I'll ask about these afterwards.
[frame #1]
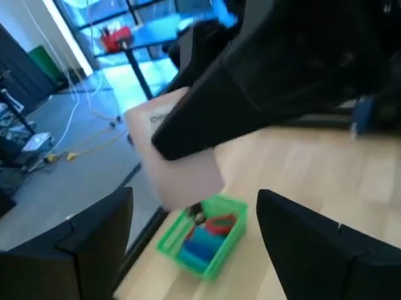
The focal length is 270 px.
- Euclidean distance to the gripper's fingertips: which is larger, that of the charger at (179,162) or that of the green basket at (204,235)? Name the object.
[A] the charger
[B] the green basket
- B
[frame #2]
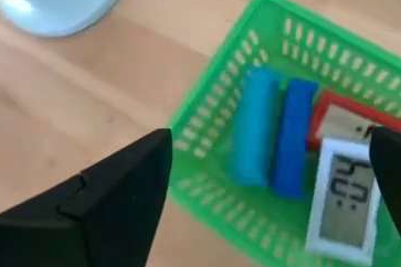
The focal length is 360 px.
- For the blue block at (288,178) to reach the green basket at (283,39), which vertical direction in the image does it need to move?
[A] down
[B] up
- B
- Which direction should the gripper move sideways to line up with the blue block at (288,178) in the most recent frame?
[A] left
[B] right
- B
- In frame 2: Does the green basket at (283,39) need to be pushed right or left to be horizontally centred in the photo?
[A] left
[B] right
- A
